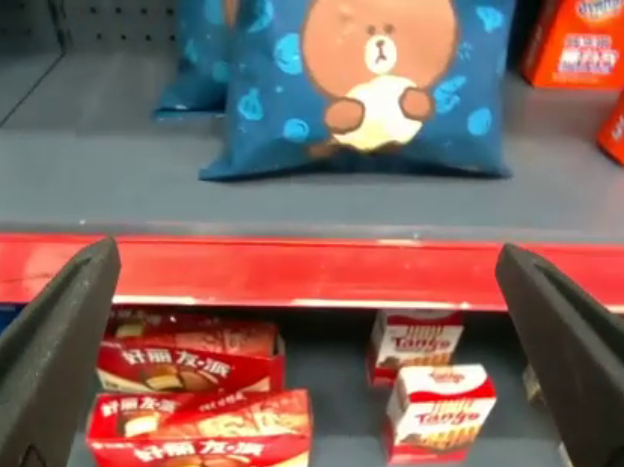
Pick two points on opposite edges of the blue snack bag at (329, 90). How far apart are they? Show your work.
Real size ~ 16.4 cm
Edge pixels: (228, 90), (501, 90)
Size in the image = 501 - 228 = 273 px
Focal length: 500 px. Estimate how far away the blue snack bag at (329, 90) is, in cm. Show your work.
Depth = focal length * real size / size in the image = 500 * 16.4 / 273 = 30.0 cm
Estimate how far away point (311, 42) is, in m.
0.274
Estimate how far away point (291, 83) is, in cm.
28.1
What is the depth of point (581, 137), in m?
0.383
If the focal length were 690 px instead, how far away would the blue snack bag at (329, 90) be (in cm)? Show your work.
Depth = focal length * real size / size in the image = 690 * 16.4 / 273 = 41.5 cm
